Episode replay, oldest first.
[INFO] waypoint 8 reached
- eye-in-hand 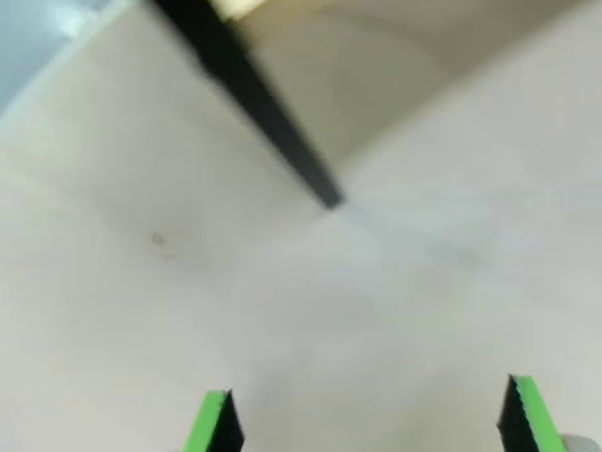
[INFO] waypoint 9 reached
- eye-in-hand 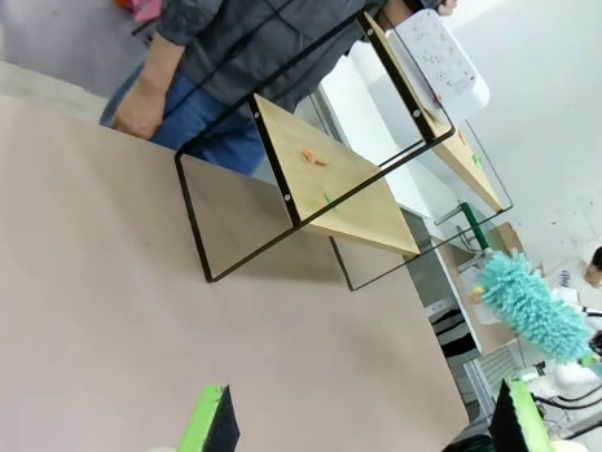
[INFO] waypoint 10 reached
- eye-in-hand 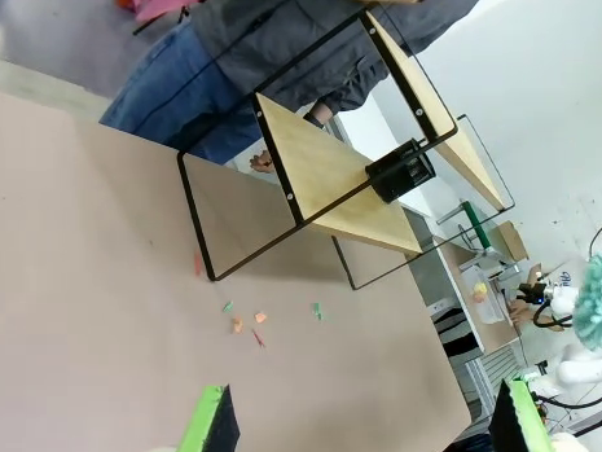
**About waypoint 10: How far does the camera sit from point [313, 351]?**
0.745 m

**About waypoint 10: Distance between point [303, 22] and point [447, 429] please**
0.907 m

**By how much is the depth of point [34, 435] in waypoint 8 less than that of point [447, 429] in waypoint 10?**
0.724 m

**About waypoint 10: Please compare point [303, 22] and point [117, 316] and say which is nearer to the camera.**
Point [117, 316]

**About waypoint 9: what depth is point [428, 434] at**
0.893 m

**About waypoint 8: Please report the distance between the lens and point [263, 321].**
0.226 m

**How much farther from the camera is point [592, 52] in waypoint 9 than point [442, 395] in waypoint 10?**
1.129 m

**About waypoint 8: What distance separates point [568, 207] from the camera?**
0.211 m

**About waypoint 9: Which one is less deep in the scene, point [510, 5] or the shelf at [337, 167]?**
The shelf at [337, 167]

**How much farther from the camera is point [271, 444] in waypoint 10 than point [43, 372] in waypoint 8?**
0.314 m

